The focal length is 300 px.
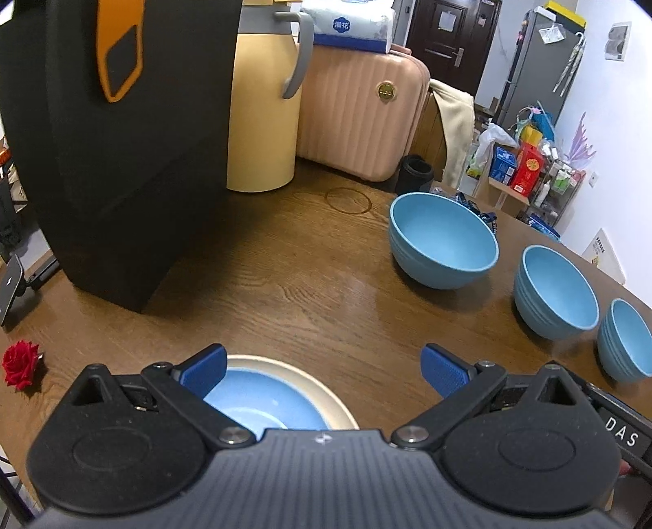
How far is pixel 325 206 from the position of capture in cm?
46.7

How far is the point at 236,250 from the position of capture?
0.38 m

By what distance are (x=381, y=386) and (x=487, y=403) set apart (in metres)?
0.21

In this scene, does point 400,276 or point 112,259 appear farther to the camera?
point 400,276

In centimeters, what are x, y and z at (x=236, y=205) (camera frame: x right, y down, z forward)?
(-13.4, -10.0, 43.9)

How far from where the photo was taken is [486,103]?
11.424ft

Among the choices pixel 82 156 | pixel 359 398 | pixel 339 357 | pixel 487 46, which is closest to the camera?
pixel 82 156

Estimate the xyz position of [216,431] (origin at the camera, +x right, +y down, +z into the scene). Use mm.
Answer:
(-25, 37, 61)

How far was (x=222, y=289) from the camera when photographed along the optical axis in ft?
1.09

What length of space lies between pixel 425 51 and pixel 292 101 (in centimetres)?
446.8

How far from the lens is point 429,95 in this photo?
0.62 m

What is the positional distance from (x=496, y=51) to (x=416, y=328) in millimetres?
4668

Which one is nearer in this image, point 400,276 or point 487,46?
point 400,276

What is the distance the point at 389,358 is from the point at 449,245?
0.20 metres

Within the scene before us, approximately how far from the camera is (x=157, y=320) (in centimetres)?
28.9

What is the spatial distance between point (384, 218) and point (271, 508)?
0.46m

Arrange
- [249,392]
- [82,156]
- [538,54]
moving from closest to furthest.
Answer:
[82,156]
[249,392]
[538,54]

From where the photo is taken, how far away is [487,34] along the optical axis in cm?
279.1

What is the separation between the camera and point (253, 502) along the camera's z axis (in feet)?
0.13

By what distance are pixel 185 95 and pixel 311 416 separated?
32.4 centimetres

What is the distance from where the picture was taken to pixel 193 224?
378 millimetres

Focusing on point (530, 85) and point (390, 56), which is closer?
point (390, 56)

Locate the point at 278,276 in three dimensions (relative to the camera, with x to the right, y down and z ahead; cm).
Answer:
(-5.5, 0.5, 35.7)
